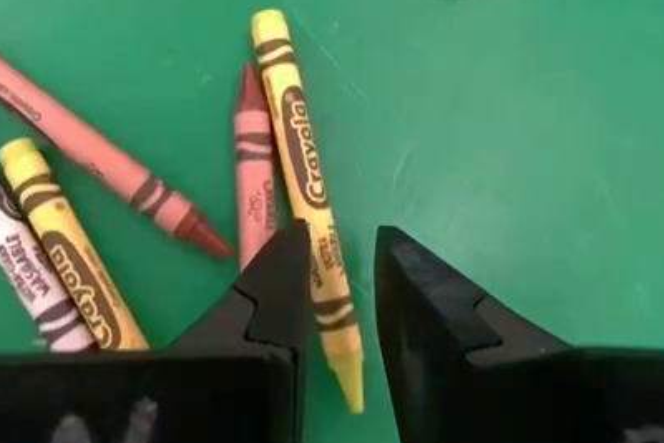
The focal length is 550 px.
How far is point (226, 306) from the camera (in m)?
0.071
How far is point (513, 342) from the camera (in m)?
0.062
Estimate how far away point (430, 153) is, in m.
0.133
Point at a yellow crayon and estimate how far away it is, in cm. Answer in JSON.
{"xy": [304, 173], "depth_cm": 11.8}
